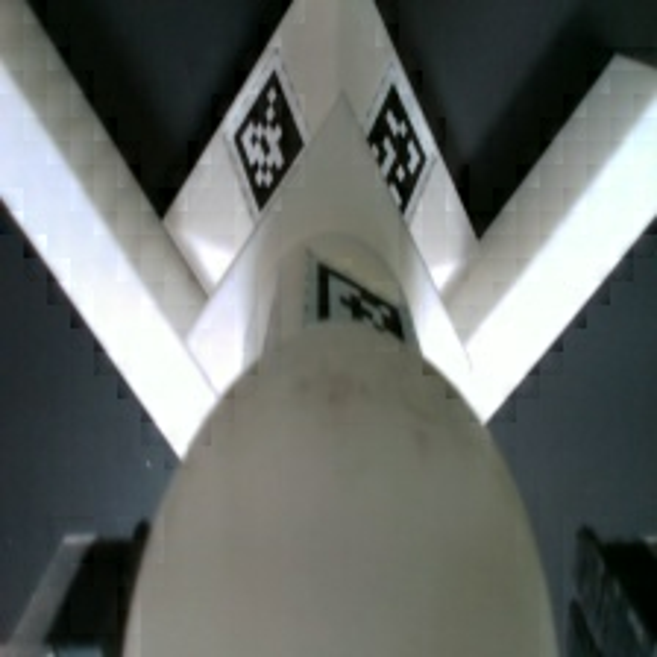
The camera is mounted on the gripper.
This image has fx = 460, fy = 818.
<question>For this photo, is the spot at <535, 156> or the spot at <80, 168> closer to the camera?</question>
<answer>The spot at <80, 168></answer>
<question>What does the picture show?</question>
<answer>A blurry close-up of a smooth, pale rounded shape in front of white angled parts with black-and-white square markers, against a dark background.</answer>
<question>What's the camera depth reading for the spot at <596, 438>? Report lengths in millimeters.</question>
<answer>212mm</answer>
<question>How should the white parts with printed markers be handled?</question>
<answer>Avoid covering or scratching the markers.</answer>
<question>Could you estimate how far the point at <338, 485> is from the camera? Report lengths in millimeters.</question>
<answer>52mm</answer>
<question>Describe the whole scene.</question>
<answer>A large, pale dome-like shape fills the lower middle of the view, with white angled pieces spreading out behind it. Several black-and-white coded markers are visible on the pale surfaces. The background is dark, with blurry dark shapes in the lower corners.</answer>
